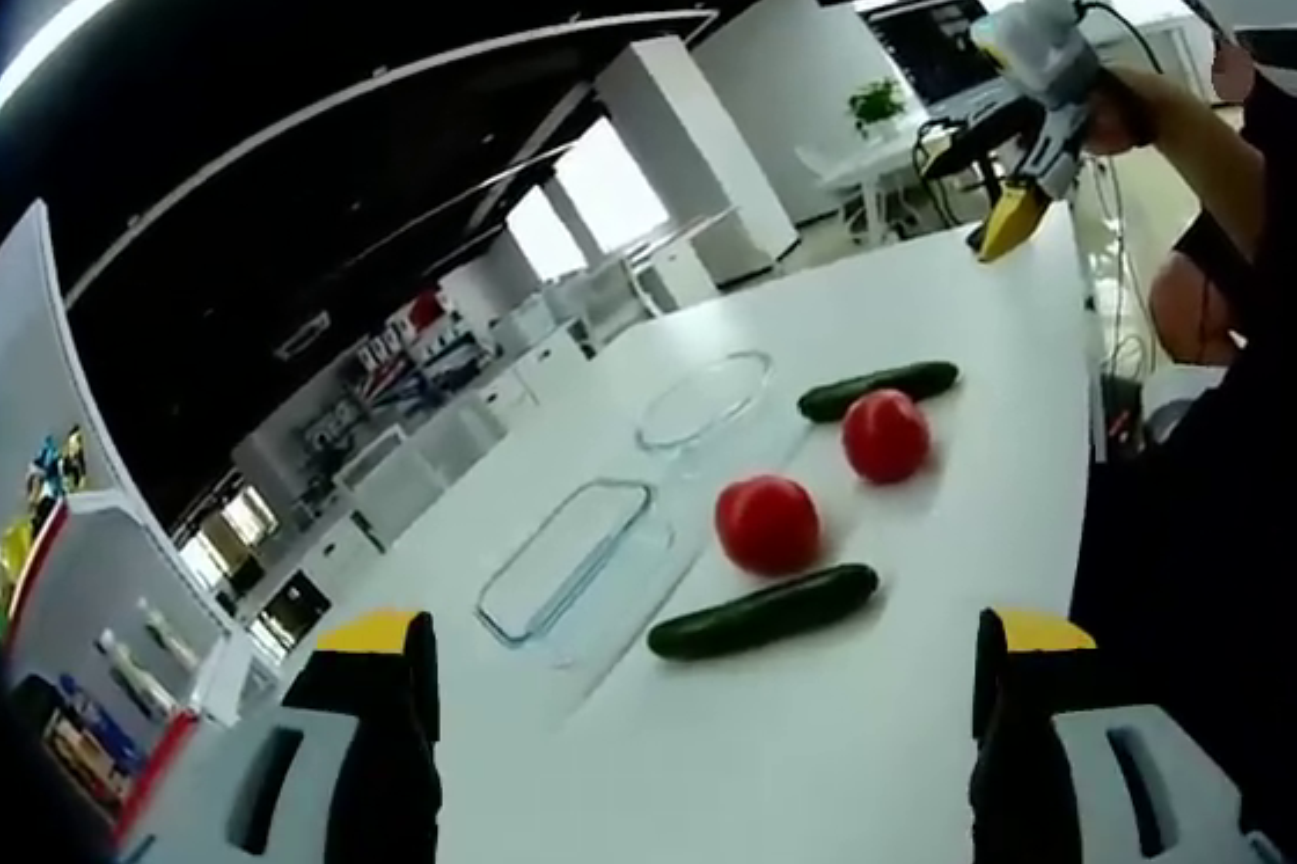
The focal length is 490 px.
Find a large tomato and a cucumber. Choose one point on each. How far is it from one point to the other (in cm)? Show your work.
Large tomato: pixel (767, 522), depth ≈ 31.0 cm
Cucumber: pixel (793, 608), depth ≈ 26.7 cm
Gap across the image ≈ 4.5 cm
Depth gap = 31.0 - 26.7 = 4.3 cm
Distance = √(gap across the image² + depth gap²) = √(4.5² + 4.3²) = 6.2 cm
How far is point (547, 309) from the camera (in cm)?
270.8
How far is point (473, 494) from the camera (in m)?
0.900
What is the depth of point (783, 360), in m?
0.646
